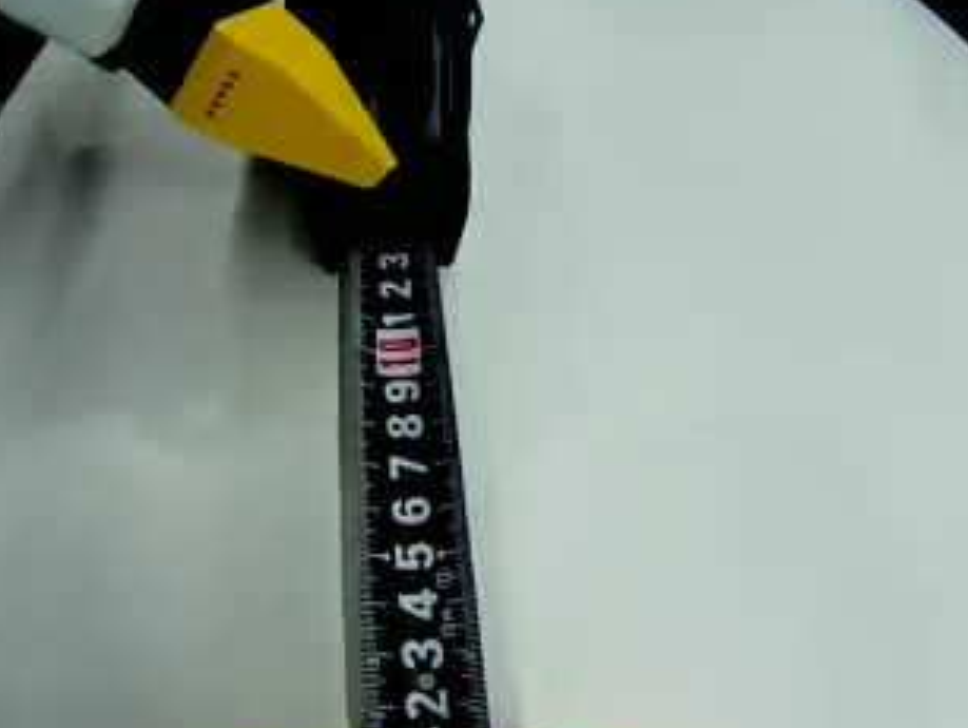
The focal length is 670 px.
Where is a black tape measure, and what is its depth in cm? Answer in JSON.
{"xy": [425, 707], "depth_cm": 11.6}
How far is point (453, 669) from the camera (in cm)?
11.9
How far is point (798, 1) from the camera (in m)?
0.28
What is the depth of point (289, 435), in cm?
15.9
